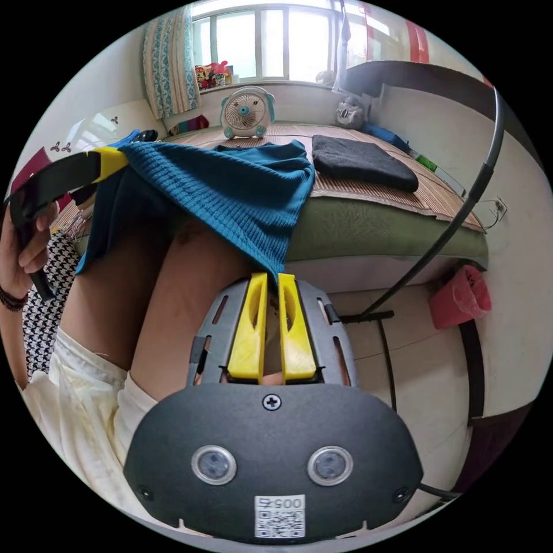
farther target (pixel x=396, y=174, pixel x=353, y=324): pixel x=353, y=324
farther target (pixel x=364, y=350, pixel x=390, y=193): pixel x=364, y=350
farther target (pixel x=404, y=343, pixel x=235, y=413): pixel x=404, y=343
